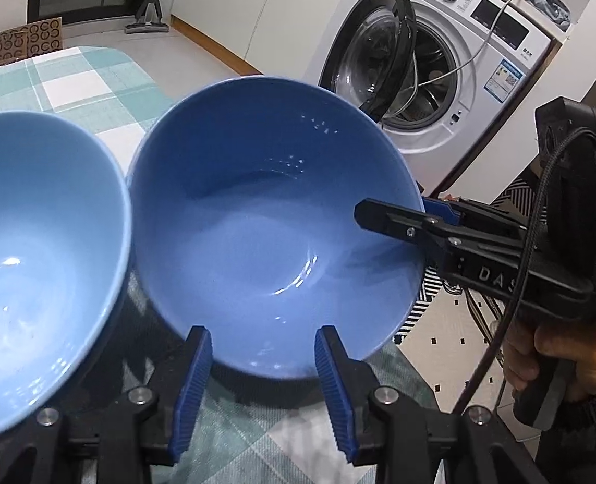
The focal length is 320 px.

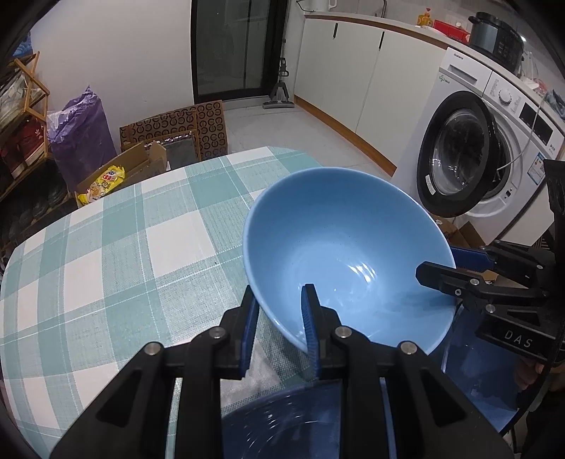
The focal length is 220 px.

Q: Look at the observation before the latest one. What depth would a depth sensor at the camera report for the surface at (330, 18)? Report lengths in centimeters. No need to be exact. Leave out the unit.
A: 97
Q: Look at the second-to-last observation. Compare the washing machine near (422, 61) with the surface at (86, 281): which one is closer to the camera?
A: surface at (86, 281)
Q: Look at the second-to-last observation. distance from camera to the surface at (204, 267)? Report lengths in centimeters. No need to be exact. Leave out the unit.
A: 20
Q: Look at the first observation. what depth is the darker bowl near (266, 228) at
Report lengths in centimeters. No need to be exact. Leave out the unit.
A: 23
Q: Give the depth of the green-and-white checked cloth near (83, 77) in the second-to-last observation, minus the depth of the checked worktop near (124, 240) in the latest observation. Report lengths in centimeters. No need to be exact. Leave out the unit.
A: 7
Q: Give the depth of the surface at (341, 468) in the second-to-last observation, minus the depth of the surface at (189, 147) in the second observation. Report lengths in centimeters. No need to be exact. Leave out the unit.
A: -65
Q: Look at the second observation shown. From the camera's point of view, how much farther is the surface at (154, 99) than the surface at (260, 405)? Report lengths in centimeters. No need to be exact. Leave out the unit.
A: 60
